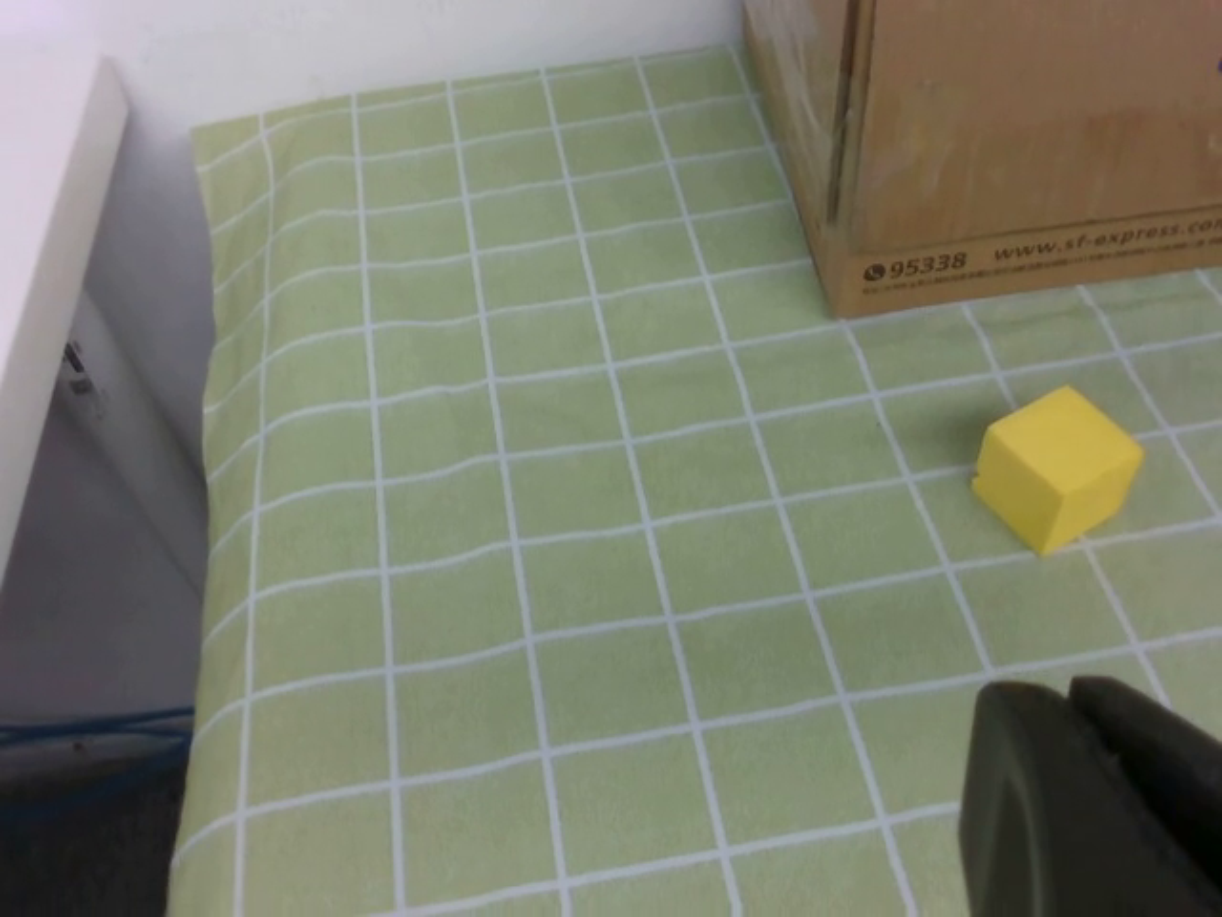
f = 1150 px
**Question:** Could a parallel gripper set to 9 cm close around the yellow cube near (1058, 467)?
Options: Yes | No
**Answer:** Yes

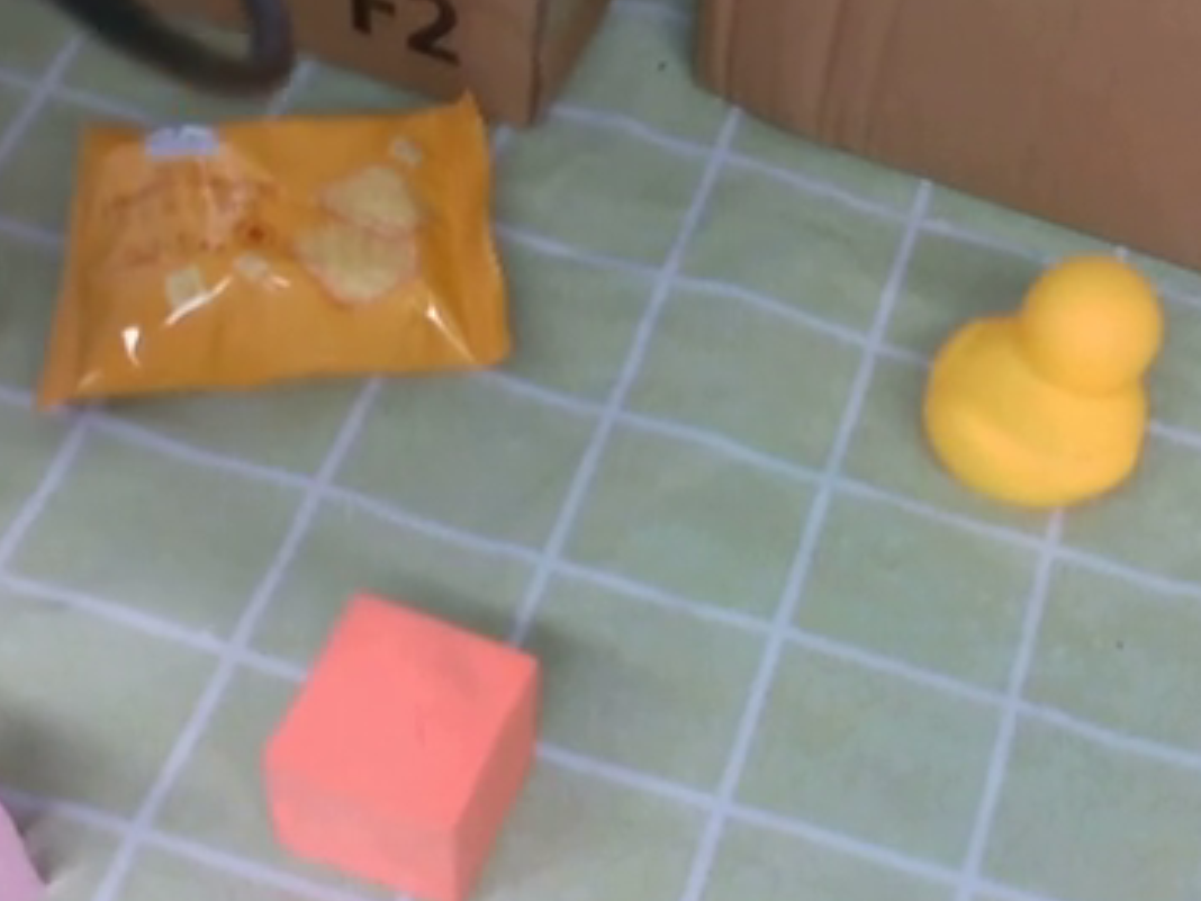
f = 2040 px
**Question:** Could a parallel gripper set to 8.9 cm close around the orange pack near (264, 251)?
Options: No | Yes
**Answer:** Yes

